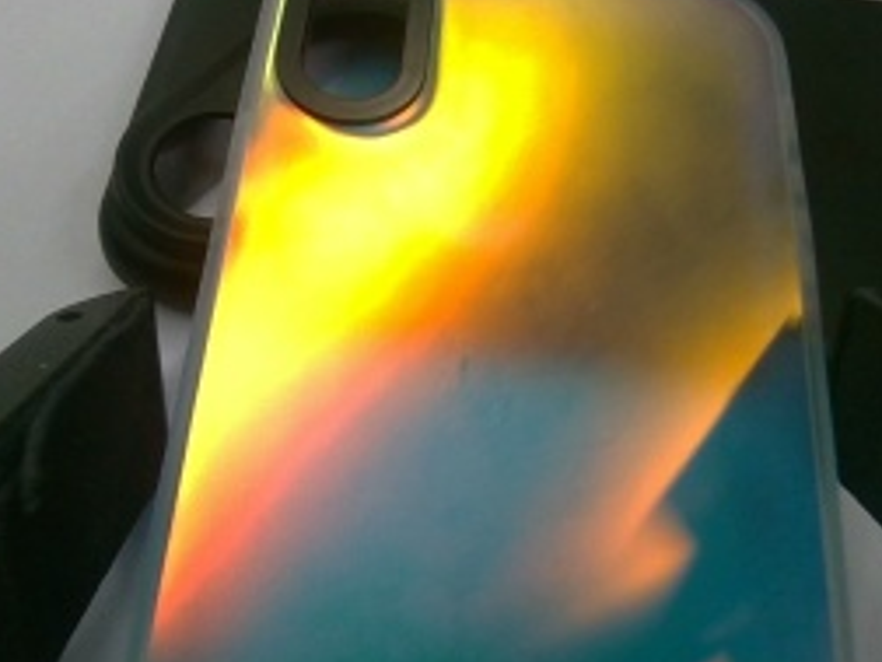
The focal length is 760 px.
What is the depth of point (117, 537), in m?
0.078
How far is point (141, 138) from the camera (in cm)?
10.7
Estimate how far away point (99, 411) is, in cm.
7.4
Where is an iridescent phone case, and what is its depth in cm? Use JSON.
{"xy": [498, 541], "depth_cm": 7.7}
